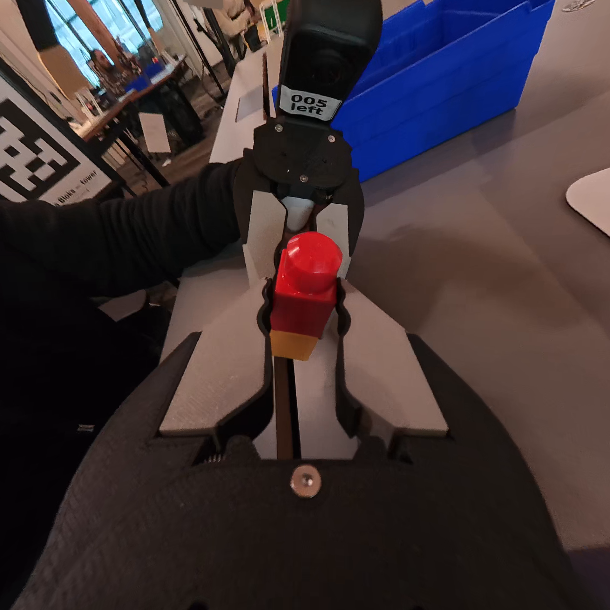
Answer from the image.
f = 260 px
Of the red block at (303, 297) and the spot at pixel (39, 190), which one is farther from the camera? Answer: the spot at pixel (39, 190)
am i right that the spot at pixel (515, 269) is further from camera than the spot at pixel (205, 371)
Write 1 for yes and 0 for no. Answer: 1
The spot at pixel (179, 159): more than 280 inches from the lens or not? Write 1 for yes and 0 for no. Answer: 0
